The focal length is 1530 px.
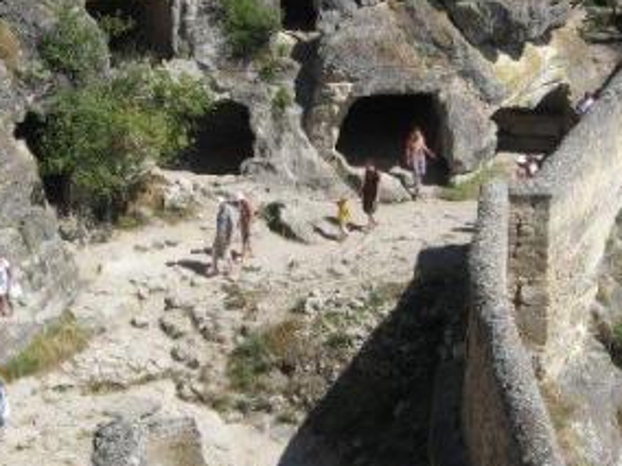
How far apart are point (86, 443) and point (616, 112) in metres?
10.3

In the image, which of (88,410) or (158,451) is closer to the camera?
(158,451)

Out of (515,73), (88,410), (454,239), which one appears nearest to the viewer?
(88,410)

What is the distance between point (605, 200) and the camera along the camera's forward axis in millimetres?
23027

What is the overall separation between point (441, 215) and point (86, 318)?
19.3 feet

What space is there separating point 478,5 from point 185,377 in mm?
9129

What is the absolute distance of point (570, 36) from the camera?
27204mm

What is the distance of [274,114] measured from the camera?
23.4 metres

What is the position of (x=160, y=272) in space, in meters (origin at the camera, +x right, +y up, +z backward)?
(-2.01, -0.53, -20.42)

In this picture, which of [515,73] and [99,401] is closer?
[99,401]

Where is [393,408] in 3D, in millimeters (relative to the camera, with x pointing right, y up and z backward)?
(998, -2136, -18721)

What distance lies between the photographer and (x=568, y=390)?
812 inches

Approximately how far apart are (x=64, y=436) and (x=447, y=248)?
6.25 m

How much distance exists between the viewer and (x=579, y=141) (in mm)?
21680

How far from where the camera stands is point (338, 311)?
1943 centimetres

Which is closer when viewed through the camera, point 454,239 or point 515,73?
point 454,239

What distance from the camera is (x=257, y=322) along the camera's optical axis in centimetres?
1931

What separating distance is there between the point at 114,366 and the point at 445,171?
7665 millimetres

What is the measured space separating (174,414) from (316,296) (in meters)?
2.69

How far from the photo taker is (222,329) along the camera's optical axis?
1928cm

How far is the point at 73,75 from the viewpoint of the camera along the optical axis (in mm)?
21464

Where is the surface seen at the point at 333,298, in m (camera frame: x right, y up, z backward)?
(0.29, -0.84, -19.59)

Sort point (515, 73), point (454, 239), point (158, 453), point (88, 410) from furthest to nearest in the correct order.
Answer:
point (515, 73) → point (454, 239) → point (88, 410) → point (158, 453)
